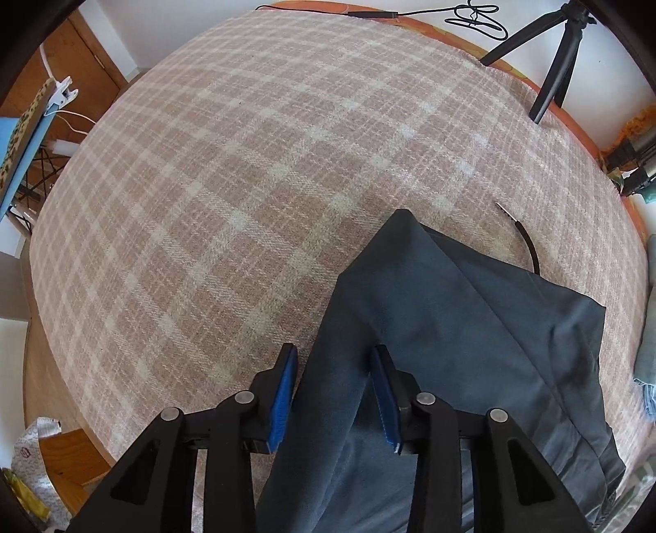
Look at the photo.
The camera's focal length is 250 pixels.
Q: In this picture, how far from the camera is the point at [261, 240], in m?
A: 0.137 m
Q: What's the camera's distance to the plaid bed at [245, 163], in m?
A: 0.146 m
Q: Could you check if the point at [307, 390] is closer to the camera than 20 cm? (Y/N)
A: Y
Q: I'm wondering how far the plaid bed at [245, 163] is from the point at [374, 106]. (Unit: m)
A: 0.104 m
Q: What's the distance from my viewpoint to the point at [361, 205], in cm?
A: 13.8 cm
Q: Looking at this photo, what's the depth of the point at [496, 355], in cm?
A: 11.2 cm
